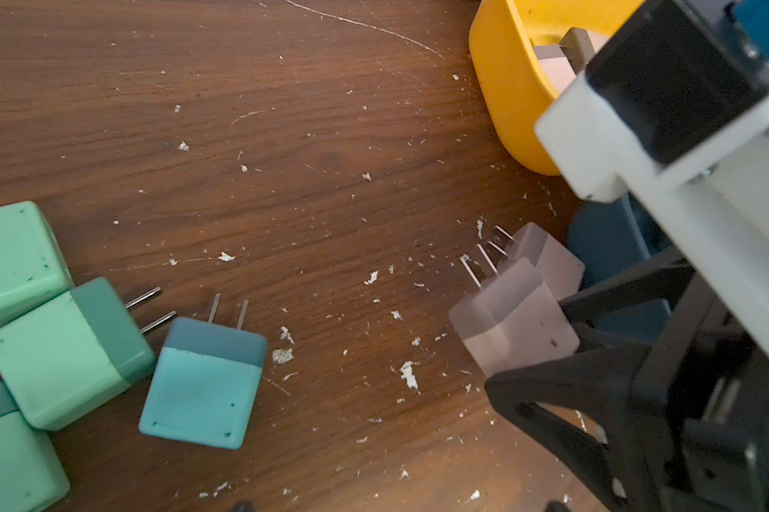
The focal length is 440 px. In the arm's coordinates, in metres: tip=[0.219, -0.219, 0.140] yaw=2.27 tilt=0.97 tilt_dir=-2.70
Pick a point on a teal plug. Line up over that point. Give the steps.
Teal plug: at (203, 385)
Going straight down, the gripper lands at: (300, 501)
Gap right in the image ≈ -0.048 m
Gap up in the image ≈ 0.041 m
Image right, in the arm's axes = (cos(yaw), sin(yaw)) = (cos(2.27), sin(2.27)) = (-0.644, 0.765)
Image up, in the arm's axes = (-sin(yaw), cos(yaw)) = (-0.765, -0.644)
Move = gap right · image right + gap up · image up = -0.048 · (-0.644, 0.765) + 0.041 · (-0.765, -0.644) = (0.000, -0.063) m
Target = tip + move = (0.219, -0.219) + (0.000, -0.063) = (0.219, -0.282) m
Length of the move = √(0.000² + (-0.063)²) = 0.063 m
Lined up before moving (within 0.02 m)? 0.063 ≥ 0.02, so no
